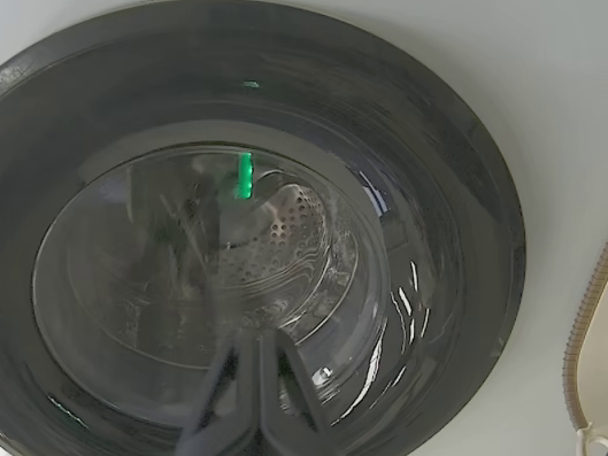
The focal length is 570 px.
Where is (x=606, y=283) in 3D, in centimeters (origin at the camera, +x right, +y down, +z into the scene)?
(23.9, 4.5, 48.1)

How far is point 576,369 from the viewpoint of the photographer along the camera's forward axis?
0.506 meters

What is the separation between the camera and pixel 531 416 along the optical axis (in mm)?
564

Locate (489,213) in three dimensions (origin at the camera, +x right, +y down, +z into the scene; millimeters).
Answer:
(124, -10, 404)

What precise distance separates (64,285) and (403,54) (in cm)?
30.6

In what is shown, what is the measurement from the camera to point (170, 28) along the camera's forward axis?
1.068ft

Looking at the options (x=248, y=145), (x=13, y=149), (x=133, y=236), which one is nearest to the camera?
(x=13, y=149)

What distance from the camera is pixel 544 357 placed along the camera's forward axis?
0.530 metres

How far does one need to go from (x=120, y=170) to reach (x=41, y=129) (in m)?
0.066

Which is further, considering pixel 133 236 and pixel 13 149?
pixel 133 236

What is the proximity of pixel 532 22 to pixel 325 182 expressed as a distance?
167mm

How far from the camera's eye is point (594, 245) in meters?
0.481

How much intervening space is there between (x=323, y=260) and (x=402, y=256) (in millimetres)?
83

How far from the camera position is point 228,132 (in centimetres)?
38.1

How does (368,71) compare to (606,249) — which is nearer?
(368,71)

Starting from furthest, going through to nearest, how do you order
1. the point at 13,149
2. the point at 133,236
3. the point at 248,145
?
the point at 133,236, the point at 248,145, the point at 13,149

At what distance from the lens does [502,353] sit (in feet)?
1.565

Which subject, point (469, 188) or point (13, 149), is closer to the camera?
point (13, 149)

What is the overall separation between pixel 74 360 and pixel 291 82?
0.302m

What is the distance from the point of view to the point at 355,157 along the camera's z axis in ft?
1.262

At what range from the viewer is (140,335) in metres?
0.500

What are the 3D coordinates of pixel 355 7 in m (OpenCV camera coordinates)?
(0.031, -0.137, 0.366)

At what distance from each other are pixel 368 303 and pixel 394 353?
0.046m
